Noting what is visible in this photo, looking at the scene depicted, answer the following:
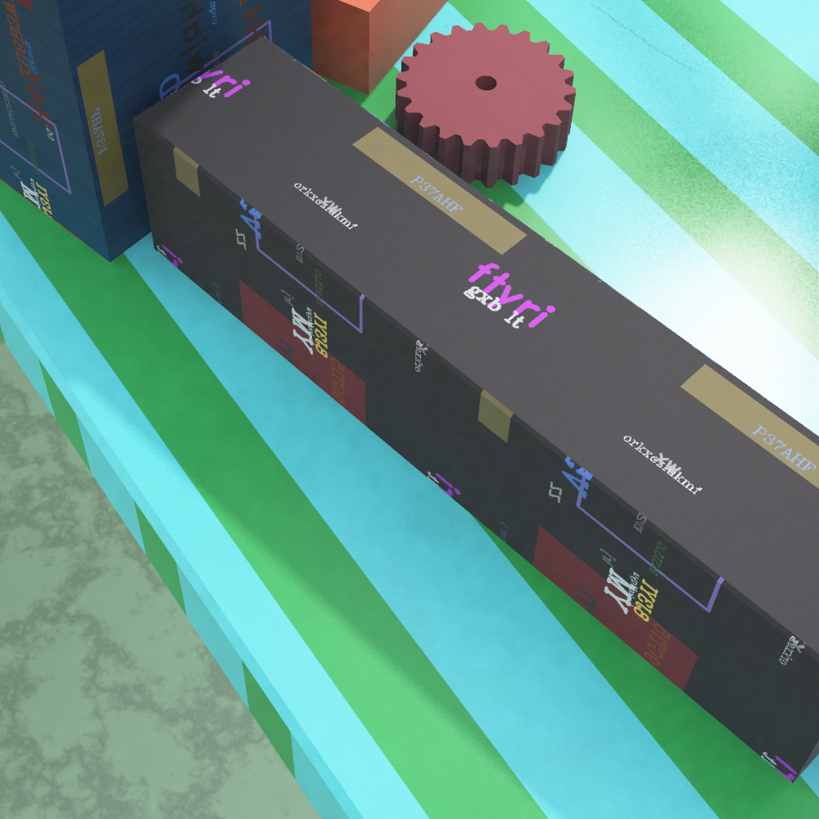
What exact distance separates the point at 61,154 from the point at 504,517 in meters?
0.137

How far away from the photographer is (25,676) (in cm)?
130.0

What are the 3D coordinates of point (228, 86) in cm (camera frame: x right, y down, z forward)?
(-4.2, -7.5, 35.7)

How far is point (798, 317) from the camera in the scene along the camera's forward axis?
15.02 inches

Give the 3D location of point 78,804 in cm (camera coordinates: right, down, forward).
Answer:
(-26.8, 31.9, 123.7)

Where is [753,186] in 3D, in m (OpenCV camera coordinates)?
(0.092, -0.059, 0.407)

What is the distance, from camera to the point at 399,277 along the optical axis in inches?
12.78

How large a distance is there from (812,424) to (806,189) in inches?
3.03

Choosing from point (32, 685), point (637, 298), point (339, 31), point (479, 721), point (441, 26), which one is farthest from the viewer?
point (32, 685)

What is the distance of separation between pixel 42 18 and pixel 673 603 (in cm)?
18.0

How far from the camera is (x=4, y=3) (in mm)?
335

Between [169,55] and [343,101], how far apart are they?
0.042m

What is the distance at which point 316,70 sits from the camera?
1.401ft

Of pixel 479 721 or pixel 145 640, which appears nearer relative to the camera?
pixel 479 721

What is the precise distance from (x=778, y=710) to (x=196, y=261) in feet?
0.568

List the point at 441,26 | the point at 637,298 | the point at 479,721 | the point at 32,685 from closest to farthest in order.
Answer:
the point at 479,721, the point at 637,298, the point at 441,26, the point at 32,685

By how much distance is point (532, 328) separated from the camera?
0.318 metres

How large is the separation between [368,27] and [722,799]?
0.216 meters

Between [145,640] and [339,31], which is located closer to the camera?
[339,31]

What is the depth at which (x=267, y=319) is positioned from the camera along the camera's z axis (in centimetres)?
36.3

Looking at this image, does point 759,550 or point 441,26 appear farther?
point 441,26

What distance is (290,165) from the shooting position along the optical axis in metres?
0.343

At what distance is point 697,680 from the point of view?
314 millimetres
